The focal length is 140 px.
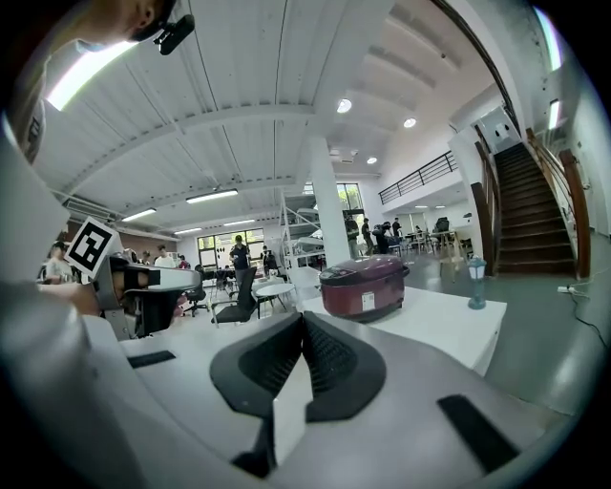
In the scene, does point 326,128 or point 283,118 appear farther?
point 326,128

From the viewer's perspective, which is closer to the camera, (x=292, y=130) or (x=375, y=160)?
(x=292, y=130)

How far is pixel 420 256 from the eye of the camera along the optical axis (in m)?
3.92

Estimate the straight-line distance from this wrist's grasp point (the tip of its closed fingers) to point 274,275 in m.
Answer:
2.61

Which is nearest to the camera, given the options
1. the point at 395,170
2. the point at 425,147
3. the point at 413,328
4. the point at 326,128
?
the point at 413,328

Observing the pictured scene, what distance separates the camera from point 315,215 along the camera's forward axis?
6.717 feet

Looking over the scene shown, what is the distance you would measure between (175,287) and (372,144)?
8915 mm

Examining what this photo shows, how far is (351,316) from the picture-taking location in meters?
0.47

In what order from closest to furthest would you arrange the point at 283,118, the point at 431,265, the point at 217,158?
the point at 283,118 < the point at 217,158 < the point at 431,265

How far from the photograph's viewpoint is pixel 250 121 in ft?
5.26

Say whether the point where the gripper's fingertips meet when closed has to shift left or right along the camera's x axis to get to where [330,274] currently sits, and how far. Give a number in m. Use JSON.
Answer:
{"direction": "right", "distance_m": 0.104}

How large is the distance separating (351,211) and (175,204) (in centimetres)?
782.1

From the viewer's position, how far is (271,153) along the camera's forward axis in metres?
2.40

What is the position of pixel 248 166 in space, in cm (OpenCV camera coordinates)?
(-114.2, -154.3, 264.5)

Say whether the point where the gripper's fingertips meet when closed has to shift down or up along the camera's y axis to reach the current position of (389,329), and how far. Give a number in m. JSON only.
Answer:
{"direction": "down", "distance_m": 0.253}

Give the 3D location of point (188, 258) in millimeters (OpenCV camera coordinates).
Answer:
(-4759, 656, 4979)

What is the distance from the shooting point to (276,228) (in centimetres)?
561.0

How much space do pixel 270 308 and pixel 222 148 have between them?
10.202 feet

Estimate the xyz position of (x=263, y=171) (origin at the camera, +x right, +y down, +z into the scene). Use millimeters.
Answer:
(-918, -1561, 2932)

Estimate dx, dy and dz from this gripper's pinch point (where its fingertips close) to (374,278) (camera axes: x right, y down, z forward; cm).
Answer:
(24.7, 7.1, 35.4)

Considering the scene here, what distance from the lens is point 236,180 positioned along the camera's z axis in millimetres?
3025

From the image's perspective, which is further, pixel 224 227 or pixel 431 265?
pixel 224 227

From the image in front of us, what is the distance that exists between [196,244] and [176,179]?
3.55 m

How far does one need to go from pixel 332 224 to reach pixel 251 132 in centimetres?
184.7

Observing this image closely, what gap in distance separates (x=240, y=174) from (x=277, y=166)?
836mm

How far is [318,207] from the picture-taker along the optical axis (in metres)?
1.91

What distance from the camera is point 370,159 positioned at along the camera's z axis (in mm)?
6743
